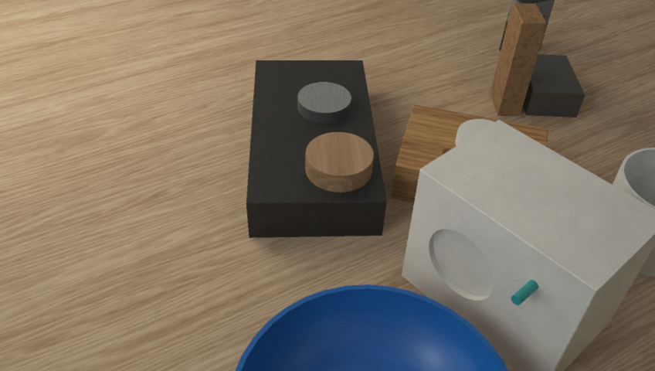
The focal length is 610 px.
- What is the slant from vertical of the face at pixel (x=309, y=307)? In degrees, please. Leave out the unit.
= 18
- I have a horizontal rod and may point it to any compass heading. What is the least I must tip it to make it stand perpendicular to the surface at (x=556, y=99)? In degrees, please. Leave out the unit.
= 0
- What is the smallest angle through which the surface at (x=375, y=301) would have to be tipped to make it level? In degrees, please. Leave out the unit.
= 68
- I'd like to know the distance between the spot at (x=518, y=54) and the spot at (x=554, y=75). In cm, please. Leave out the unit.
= 6.5
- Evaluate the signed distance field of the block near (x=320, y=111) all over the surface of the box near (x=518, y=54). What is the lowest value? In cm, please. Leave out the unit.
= 11.7
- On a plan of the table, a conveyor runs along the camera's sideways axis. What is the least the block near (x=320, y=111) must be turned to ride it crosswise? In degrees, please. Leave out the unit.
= 4
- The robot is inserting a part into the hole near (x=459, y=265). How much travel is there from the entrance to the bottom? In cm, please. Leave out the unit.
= 0.4
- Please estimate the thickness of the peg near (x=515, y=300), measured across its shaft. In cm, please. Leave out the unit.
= 0.6
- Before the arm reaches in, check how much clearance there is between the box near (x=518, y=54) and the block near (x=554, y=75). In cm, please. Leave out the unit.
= 0.5
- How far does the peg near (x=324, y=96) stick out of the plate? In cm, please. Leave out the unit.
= 1.0
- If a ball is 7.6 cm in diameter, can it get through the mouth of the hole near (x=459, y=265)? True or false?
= False
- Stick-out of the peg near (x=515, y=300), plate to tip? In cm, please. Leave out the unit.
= 1.5
